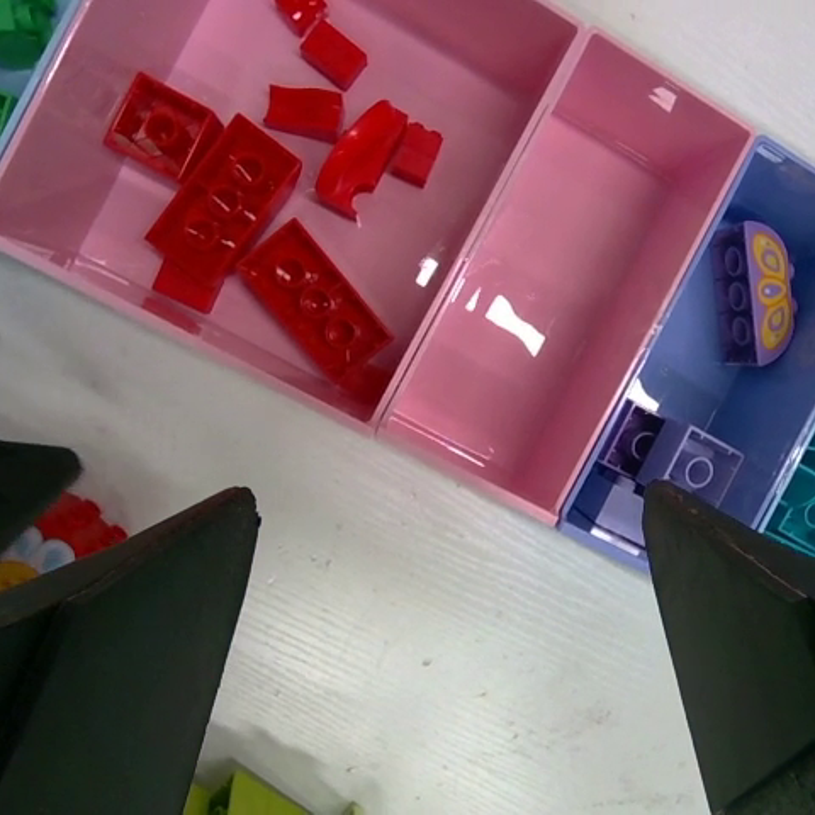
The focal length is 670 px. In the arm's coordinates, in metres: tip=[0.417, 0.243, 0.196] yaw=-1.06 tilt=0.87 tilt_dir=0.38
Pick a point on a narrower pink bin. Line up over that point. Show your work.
Narrower pink bin: pixel (573, 270)
Going straight down, the gripper lands at: (420, 462)
Gap right in the image ≈ 0.077 m
Gap up in the image ≈ 0.082 m
Image right, in the arm's axes = (cos(yaw), sin(yaw)) = (cos(-1.06), sin(-1.06)) = (0.489, -0.872)
Image up, in the arm's axes = (-sin(yaw), cos(yaw)) = (0.872, 0.489)
Move = gap right * image right + gap up * image up = 0.077 * (0.489, -0.872) + 0.082 * (0.872, 0.489) = (0.109, -0.027) m
New position = tip + move = (0.417, 0.243) + (0.109, -0.027) = (0.526, 0.216) m
Length of the move = sqrt(0.109^2 + (-0.027)^2) = 0.112 m
Lined up before moving (within 0.02 m)? 0.112 >= 0.02, so no
